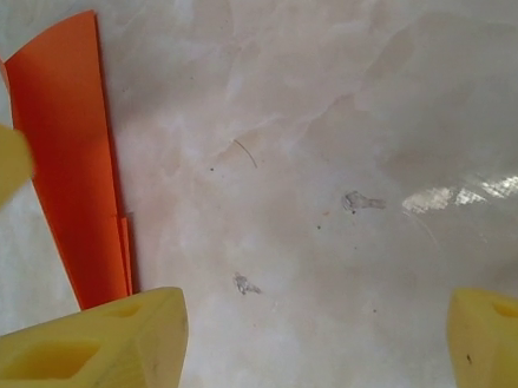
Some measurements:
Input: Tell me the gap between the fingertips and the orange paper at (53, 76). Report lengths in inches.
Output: Distance is 7.9 inches.
